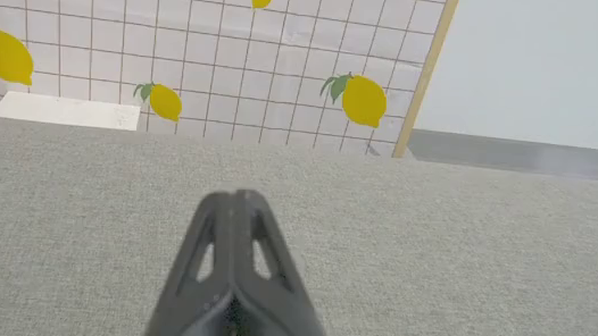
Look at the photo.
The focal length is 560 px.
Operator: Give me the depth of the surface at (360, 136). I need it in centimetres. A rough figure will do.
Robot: Depth: 101 cm.
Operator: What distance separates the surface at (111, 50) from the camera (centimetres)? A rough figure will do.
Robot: Looks like 85 cm.
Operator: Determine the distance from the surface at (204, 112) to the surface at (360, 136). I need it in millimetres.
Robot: Straight line: 280 mm.
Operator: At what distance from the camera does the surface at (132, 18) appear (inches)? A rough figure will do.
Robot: Roughly 33 in from the viewpoint.
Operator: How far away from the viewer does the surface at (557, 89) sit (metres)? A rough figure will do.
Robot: The camera is 1.24 m from the surface at (557, 89).
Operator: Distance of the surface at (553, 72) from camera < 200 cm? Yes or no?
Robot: Yes
